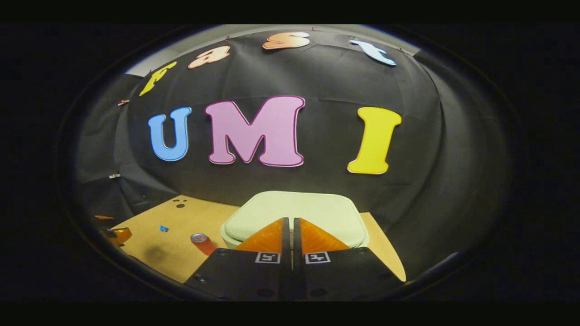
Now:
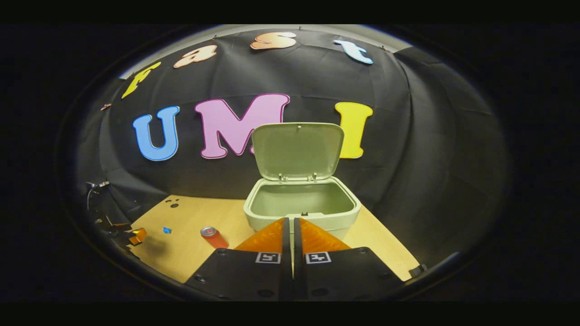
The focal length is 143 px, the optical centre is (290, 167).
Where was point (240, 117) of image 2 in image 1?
[250, 122]
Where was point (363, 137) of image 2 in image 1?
[390, 149]
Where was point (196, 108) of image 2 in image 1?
[207, 110]
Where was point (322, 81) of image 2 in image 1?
[342, 83]
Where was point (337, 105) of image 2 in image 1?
[360, 110]
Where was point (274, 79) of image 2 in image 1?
[288, 80]
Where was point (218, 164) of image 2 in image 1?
[225, 170]
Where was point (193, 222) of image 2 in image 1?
[194, 224]
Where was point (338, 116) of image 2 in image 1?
[361, 123]
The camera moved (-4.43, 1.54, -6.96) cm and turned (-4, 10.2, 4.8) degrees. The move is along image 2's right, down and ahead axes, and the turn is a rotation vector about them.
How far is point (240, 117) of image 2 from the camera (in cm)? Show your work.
Same point in image 1: (250, 122)
Lens distortion: too large to triangulate
Depth by eye ~ 47.2 cm
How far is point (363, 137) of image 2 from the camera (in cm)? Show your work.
Same point in image 1: (390, 149)
Lens distortion: too large to triangulate
Depth by eye ~ 56.7 cm
